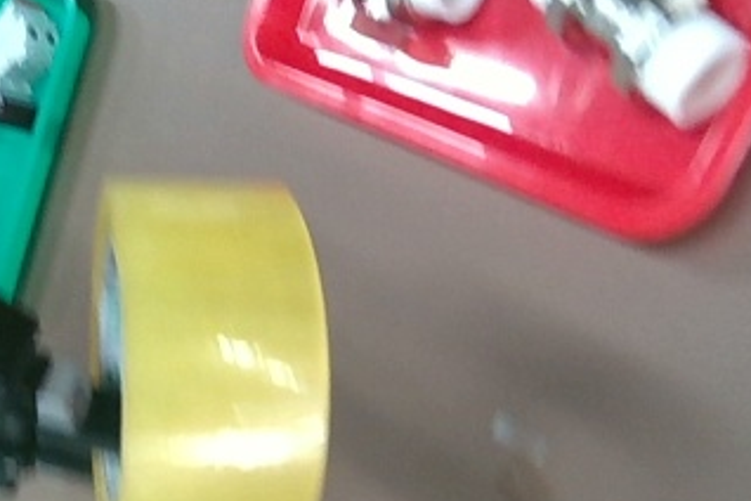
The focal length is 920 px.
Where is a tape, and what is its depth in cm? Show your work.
Position in the image: (209, 372)
Opposite edges: (119, 378), (329, 378)
Apparent size = 329 - 119 = 210 px
Real size: about 6.3 cm
Distance from the camera = focal length * real size / apparent size = 920 * 6.3 / 210 = 27.6 cm
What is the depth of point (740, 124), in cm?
36.0
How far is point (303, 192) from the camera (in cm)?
58.4
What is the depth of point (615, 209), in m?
0.400
